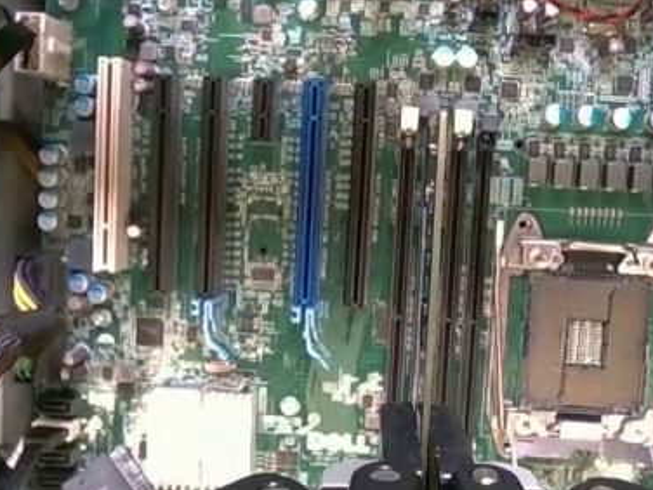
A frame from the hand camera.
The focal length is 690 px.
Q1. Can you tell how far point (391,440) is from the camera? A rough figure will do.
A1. 130 millimetres

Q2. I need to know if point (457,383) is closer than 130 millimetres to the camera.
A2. No

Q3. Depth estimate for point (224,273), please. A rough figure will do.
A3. 286 millimetres

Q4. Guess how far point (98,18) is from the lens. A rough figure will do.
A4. 279 millimetres

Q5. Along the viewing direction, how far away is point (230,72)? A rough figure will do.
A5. 277 millimetres

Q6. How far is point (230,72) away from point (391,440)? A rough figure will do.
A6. 189 millimetres

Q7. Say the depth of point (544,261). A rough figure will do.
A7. 266 millimetres

